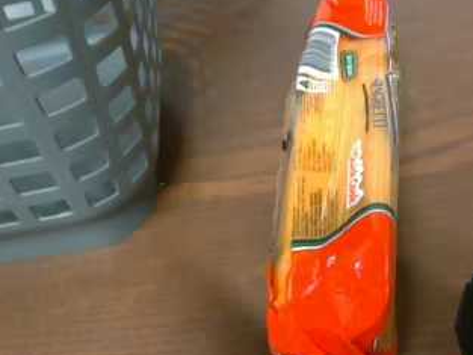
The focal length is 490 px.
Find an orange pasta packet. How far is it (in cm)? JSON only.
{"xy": [331, 328], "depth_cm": 16.2}
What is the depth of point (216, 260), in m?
0.282
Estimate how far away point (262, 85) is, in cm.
40.6
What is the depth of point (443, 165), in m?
0.302
